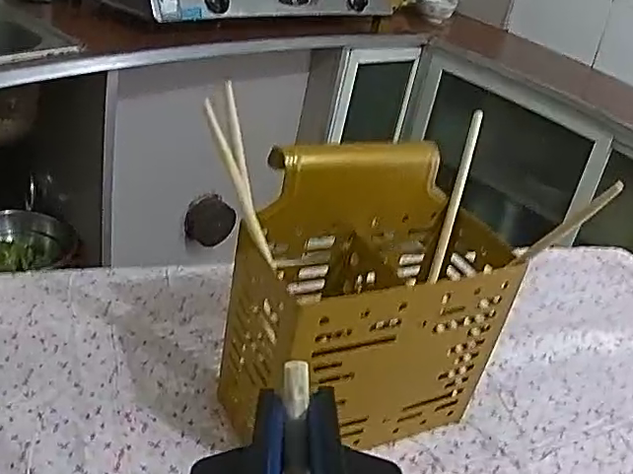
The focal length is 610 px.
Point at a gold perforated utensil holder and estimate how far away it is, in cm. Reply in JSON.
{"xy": [401, 353], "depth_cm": 32.6}
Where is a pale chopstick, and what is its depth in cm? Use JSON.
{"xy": [445, 237], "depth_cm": 38.2}
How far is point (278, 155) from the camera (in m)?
0.325
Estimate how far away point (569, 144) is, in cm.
133.5
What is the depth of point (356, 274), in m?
0.367
